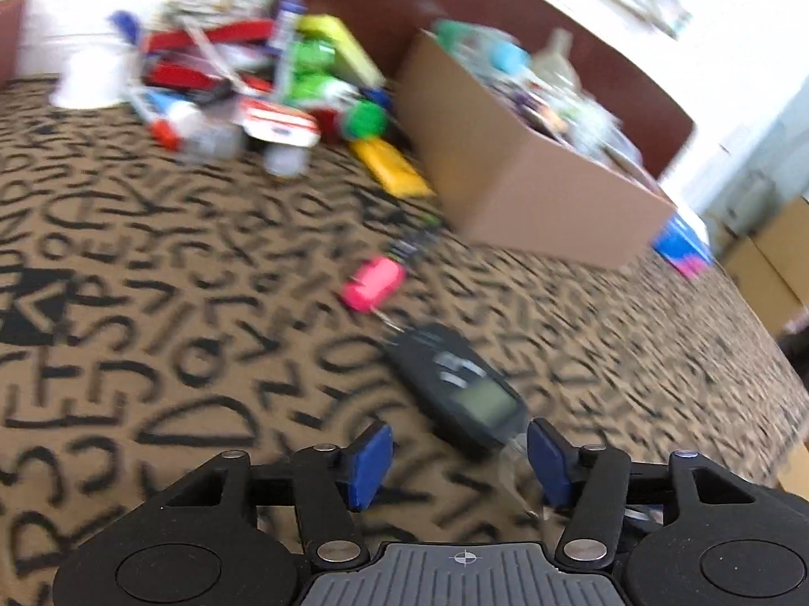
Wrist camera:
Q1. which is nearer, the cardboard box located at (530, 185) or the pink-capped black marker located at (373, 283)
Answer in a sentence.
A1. For the cardboard box located at (530, 185) versus the pink-capped black marker located at (373, 283), closer to the camera is the pink-capped black marker.

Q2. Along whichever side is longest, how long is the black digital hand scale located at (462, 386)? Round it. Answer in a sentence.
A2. At full length, the black digital hand scale located at (462, 386) measures close to 8 centimeters.

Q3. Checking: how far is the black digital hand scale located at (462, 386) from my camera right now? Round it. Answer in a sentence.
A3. In camera coordinates, the black digital hand scale located at (462, 386) has a depth of 23 centimeters.

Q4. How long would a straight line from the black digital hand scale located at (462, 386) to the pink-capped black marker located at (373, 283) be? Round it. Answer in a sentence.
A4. A straight line from the black digital hand scale located at (462, 386) to the pink-capped black marker located at (373, 283) would be 9 centimeters long.

